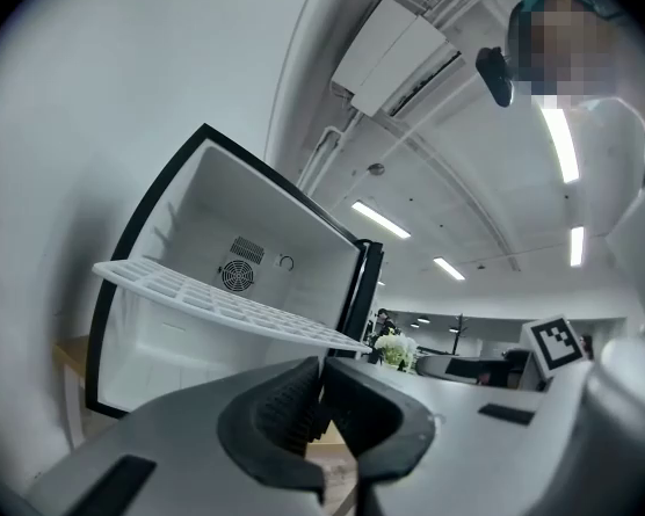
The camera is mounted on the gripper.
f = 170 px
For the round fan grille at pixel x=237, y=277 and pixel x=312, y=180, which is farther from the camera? That would be pixel x=312, y=180.
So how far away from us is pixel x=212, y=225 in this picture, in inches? Estimated at 12.7 inches.
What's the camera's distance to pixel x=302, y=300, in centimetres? Around 44.8 centimetres.
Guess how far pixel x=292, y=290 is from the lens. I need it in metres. 0.444 metres.
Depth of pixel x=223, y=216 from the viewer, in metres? The depth is 0.332 metres.
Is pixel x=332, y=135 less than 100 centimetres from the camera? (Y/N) N.
